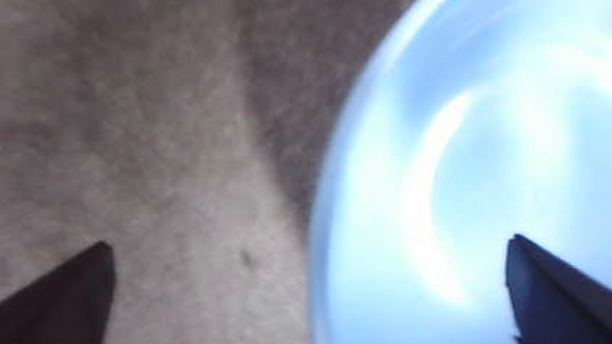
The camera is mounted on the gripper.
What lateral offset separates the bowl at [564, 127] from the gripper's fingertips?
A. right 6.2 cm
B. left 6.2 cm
A
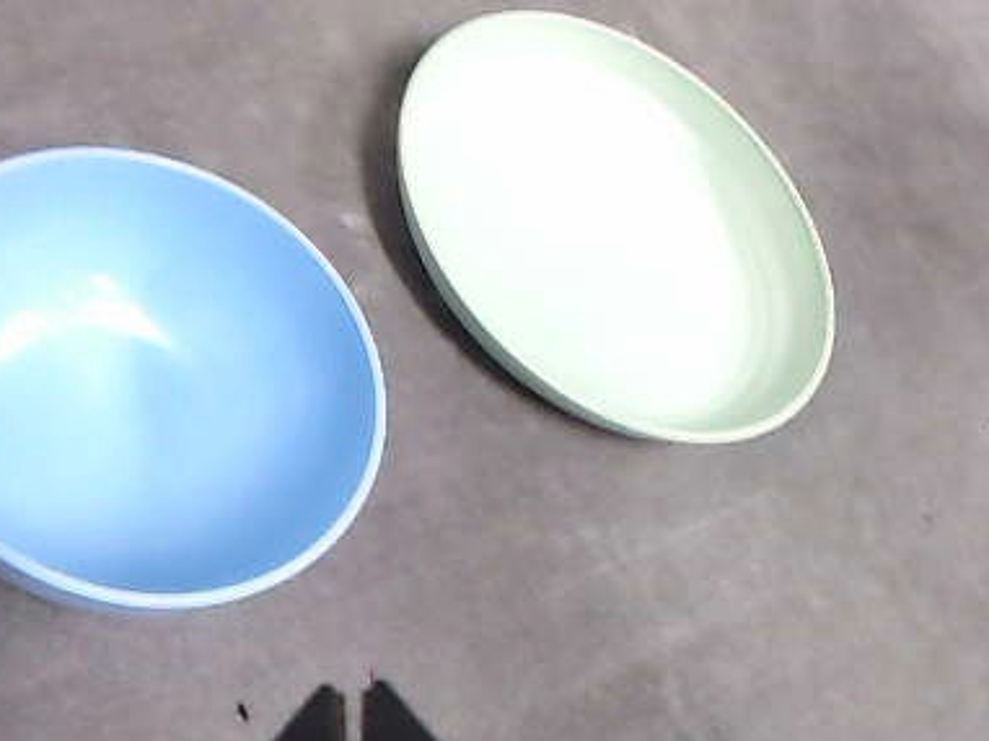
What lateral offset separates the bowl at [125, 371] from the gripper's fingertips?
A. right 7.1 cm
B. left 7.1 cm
B
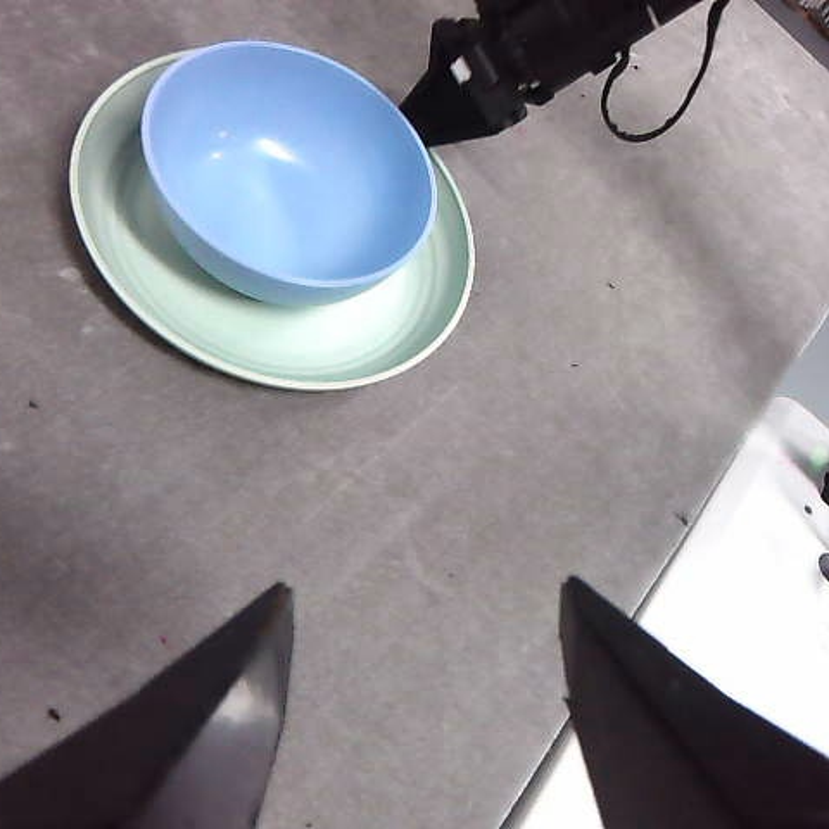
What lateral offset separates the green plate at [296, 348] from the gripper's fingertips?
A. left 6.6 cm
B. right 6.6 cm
A
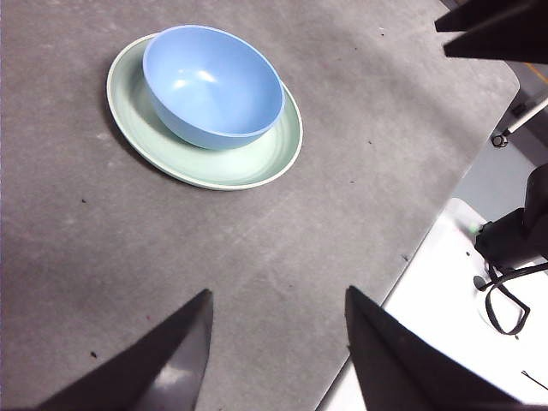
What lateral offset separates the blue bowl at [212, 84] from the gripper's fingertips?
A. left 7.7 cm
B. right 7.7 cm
A
